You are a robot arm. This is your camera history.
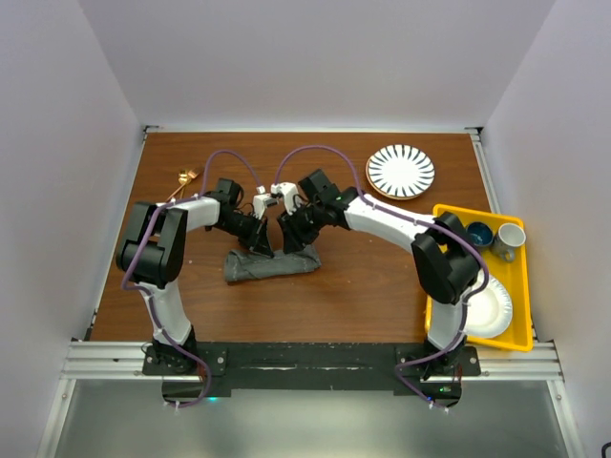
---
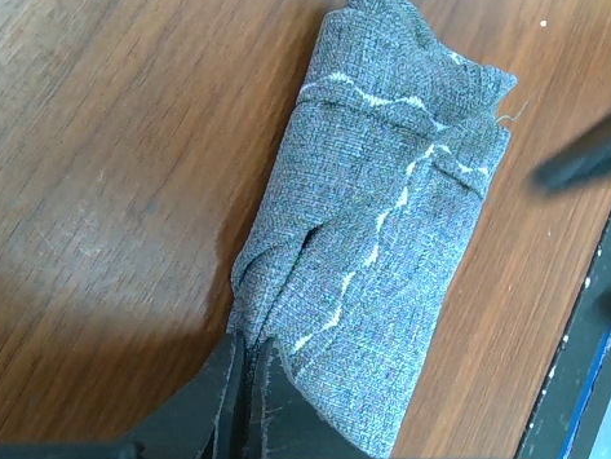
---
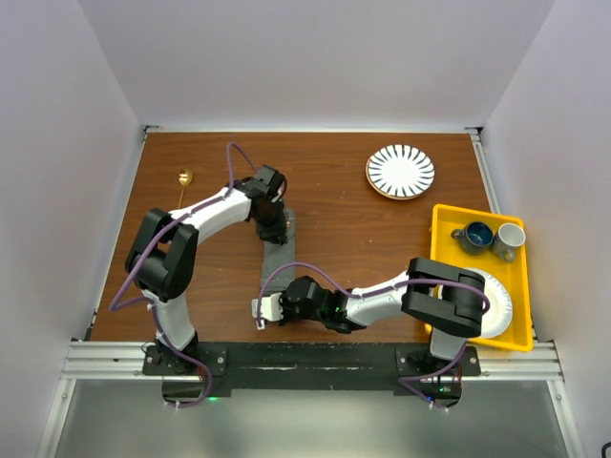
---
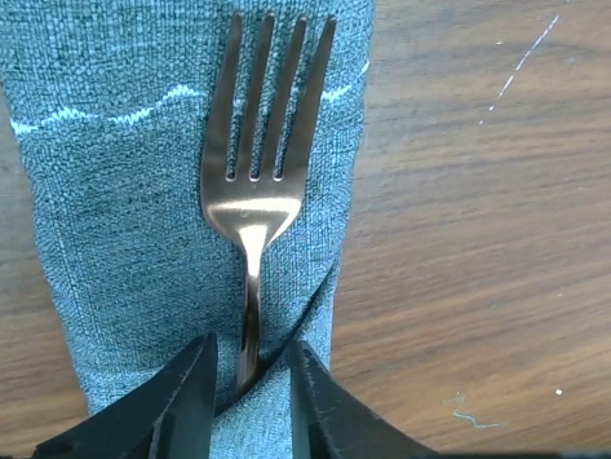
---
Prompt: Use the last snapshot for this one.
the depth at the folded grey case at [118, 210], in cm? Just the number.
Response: 12.3

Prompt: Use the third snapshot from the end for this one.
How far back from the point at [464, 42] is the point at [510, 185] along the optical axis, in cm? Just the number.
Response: 4.1

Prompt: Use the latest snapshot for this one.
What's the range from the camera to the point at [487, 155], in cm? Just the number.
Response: 18.0

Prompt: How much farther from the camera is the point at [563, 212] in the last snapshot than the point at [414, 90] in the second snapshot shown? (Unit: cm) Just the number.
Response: 4.7

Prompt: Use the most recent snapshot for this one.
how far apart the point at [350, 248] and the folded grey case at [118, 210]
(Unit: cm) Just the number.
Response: 8.5

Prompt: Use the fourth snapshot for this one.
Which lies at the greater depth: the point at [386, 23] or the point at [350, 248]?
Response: point at [350, 248]

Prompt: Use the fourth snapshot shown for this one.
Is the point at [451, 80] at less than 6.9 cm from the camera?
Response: no

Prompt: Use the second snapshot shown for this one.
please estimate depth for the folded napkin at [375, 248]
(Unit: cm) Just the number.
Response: 15.5

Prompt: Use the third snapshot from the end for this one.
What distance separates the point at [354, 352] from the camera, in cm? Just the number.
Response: 15.2

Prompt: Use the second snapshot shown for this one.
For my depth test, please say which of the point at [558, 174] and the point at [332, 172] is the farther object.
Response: point at [332, 172]

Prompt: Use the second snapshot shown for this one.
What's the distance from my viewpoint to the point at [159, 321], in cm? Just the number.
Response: 13.4

